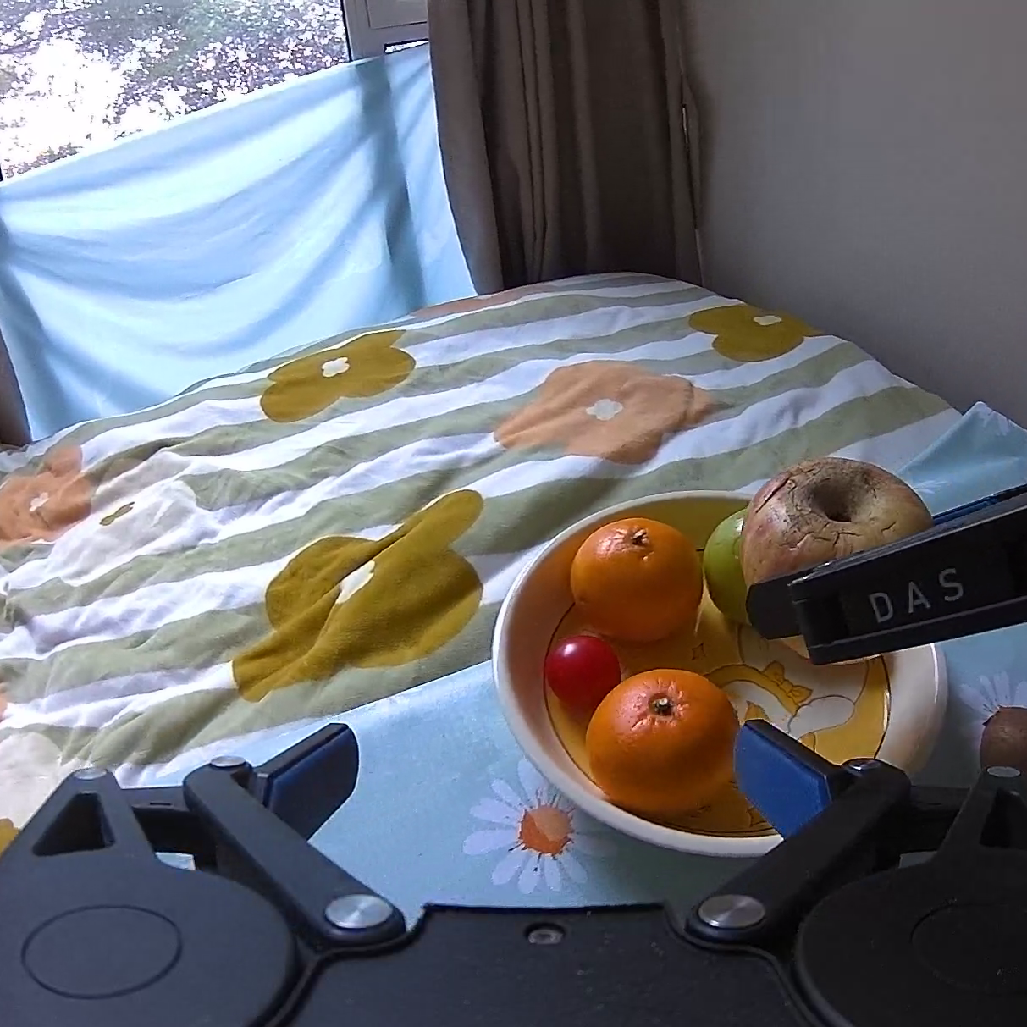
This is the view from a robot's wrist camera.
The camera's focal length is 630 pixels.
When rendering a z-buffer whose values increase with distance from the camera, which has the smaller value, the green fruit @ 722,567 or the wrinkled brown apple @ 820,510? The wrinkled brown apple
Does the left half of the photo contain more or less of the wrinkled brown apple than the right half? Less
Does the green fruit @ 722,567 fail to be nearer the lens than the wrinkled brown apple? Yes
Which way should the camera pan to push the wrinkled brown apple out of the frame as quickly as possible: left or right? Left
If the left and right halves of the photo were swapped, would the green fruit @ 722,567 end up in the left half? Yes
